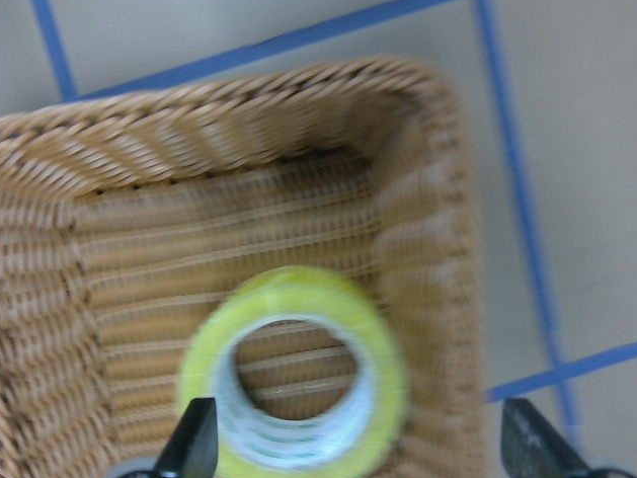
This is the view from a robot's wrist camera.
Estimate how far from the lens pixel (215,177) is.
around 27.1cm
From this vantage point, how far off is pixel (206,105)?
around 20.9cm
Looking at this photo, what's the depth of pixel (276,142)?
around 24.8cm
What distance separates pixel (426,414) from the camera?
around 25.3cm
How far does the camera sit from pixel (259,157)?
around 25.9cm
